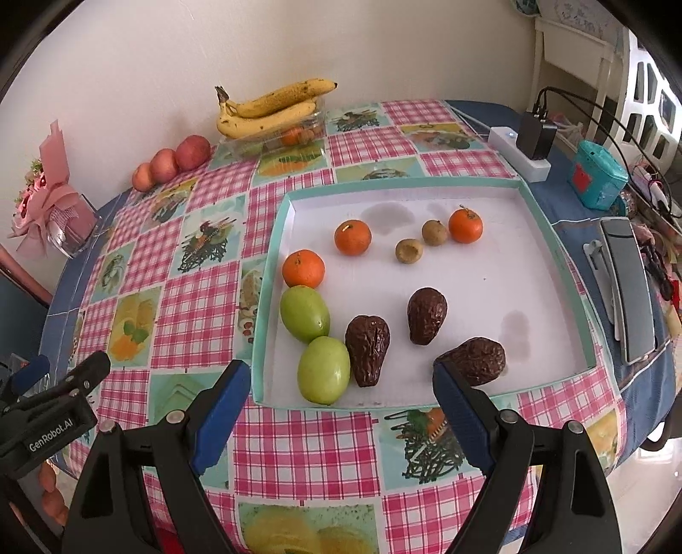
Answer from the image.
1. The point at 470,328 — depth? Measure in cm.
20.7 centimetres
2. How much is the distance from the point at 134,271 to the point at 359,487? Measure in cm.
43.5 centimetres
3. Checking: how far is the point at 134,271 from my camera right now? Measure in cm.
33.3 centimetres
